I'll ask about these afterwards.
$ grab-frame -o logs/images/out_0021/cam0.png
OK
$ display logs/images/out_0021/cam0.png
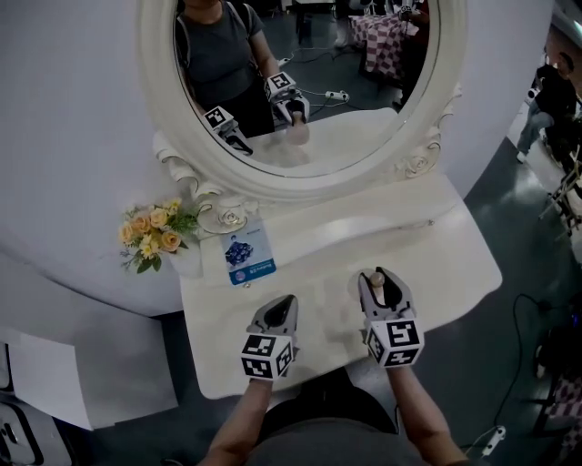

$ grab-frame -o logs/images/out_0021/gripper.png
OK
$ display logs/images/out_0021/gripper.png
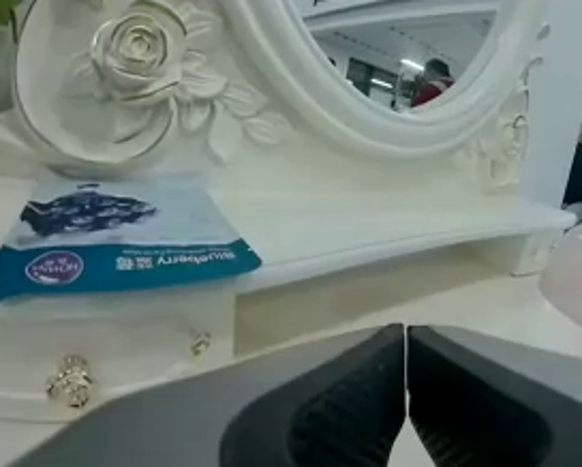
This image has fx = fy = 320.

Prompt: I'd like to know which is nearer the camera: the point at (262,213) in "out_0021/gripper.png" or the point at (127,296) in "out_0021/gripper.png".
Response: The point at (127,296) in "out_0021/gripper.png".

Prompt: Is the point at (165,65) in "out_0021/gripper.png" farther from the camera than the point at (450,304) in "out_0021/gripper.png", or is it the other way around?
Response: The point at (450,304) in "out_0021/gripper.png".

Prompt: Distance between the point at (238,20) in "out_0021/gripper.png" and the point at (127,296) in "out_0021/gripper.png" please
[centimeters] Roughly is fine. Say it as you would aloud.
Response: Twenty centimetres.

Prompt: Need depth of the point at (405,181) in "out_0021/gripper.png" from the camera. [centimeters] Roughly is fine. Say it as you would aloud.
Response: Thirty-six centimetres.

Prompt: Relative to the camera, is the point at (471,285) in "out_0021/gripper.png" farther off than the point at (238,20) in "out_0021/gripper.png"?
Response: Yes.

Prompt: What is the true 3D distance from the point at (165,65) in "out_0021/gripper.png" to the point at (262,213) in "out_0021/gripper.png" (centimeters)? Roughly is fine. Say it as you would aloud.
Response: Twelve centimetres.

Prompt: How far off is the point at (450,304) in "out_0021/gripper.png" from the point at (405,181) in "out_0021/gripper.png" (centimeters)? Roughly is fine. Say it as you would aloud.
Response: Fifteen centimetres.

